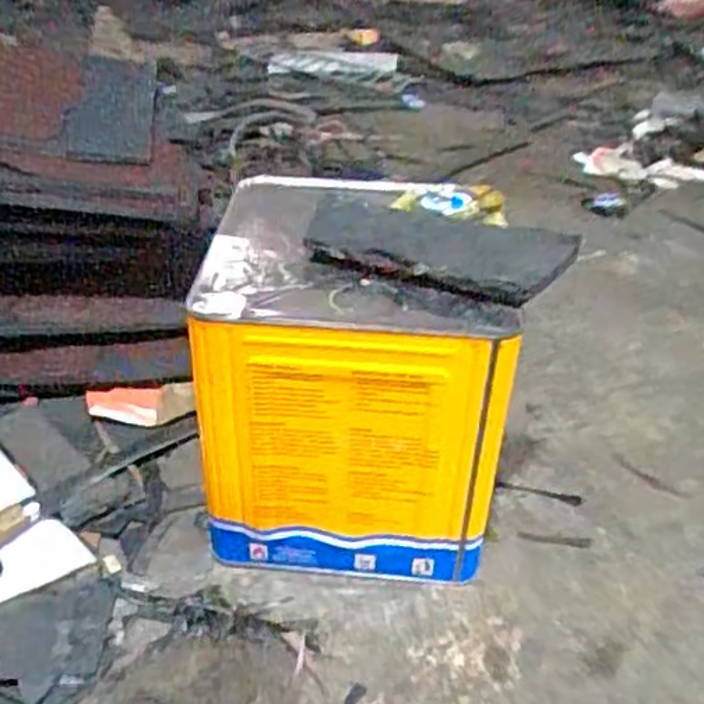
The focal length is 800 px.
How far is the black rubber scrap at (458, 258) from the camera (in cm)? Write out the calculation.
Opposite edges: (305, 231), (561, 274)
Real size ≈ 19.5 cm
Apparent size = √((561 − 305)² + (274 − 231)²) = 260 px
Distance = focal length × real size / apparent size = 800 × 19.5 / 260 = 60.0 cm
